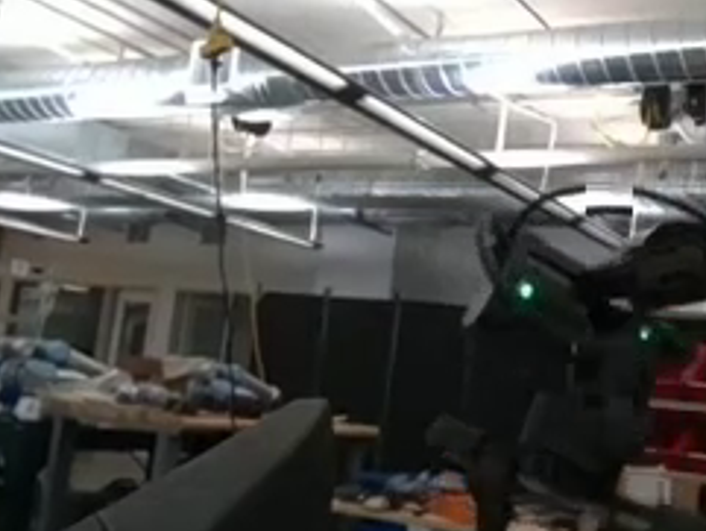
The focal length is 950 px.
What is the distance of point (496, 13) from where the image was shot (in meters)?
4.104

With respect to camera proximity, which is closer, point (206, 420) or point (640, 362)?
point (640, 362)

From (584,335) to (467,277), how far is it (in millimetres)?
4741

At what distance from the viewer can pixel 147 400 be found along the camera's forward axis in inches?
153.74

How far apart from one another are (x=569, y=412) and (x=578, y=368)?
0.030 metres

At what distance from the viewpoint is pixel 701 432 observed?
380.5cm

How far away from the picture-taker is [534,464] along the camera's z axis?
0.547m

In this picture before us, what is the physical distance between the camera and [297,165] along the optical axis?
5482 mm

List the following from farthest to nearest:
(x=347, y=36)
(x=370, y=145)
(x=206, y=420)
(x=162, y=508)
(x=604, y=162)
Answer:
1. (x=370, y=145)
2. (x=604, y=162)
3. (x=347, y=36)
4. (x=206, y=420)
5. (x=162, y=508)

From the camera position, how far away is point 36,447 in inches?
152.82

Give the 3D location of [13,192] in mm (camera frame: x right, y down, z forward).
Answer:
(-1891, -414, 5917)

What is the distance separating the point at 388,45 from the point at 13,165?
98.21 inches

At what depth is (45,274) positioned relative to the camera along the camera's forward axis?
5603mm

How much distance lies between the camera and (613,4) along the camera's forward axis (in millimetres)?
3856

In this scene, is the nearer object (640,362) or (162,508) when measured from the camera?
(162,508)

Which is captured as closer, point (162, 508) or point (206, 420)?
point (162, 508)

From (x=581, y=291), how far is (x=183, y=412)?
11.263 ft

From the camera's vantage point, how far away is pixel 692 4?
145.79 inches

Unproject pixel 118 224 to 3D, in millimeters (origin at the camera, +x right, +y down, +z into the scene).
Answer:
(-1285, -228, 5749)

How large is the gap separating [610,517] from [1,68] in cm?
550.4

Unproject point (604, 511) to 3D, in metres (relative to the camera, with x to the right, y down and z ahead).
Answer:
(0.149, 0.146, 0.542)

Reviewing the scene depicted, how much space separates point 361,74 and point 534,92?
0.754 m

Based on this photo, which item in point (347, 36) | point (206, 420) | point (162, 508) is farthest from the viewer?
point (347, 36)
